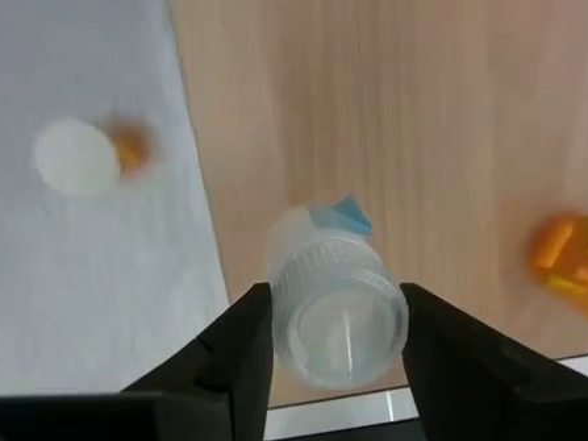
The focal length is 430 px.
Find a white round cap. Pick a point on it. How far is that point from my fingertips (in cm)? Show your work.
Where the fingertips would meet: pixel (348, 307), depth ≈ 10.9 cm
White round cap: pixel (76, 158), depth ≈ 24.2 cm
Forward = object depth - fingertip depth = 24.2 - 10.9 = 13.3 cm
Right of the fingertips ≈ -14.2 cm
Down from the fingertips ≈ -6.2 cm
Straight-line distance = √(forward² + right² + down²) = √(13.3² + (-14.2)² + (-6.2)²) = 20.4 cm
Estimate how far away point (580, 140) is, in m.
0.173
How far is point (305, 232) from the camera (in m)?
0.118
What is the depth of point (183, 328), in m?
0.337
